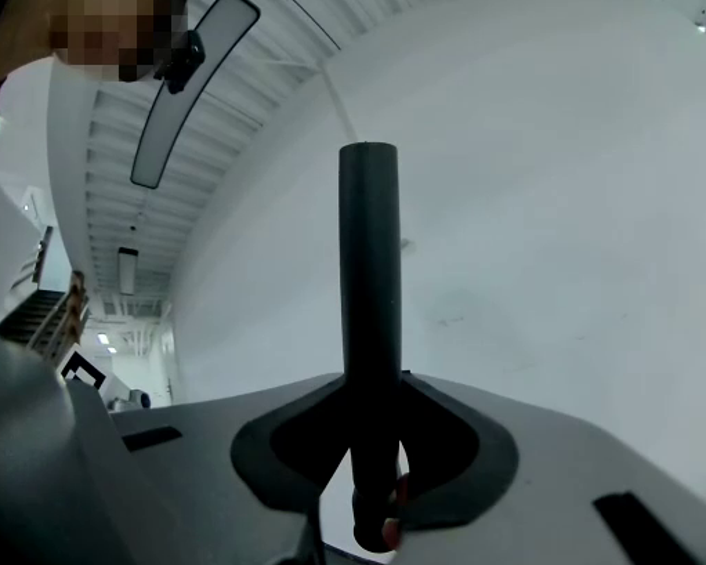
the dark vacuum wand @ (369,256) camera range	0.089 meters
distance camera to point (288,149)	0.936 meters
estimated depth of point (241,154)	1.345 meters
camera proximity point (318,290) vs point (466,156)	point (466,156)
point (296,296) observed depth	0.779 meters
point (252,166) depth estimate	1.174 meters
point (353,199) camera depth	0.086 meters
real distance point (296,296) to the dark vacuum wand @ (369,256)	0.727 meters
